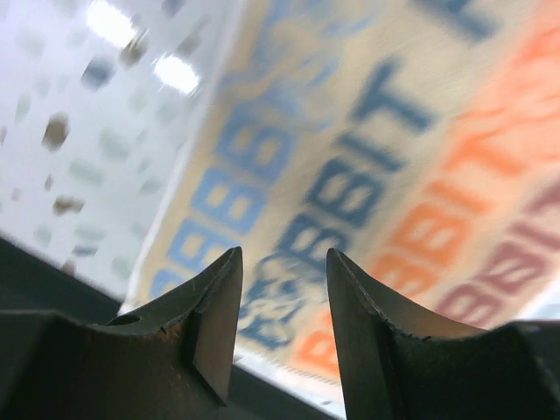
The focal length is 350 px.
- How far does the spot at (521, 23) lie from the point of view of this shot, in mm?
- 166 mm
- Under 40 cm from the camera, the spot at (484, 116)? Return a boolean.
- True
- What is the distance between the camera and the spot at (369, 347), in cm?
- 7.5 cm
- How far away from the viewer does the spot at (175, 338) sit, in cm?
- 6.2 cm
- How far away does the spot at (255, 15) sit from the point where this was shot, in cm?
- 17.0 cm
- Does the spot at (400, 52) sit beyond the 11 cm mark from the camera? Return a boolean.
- True
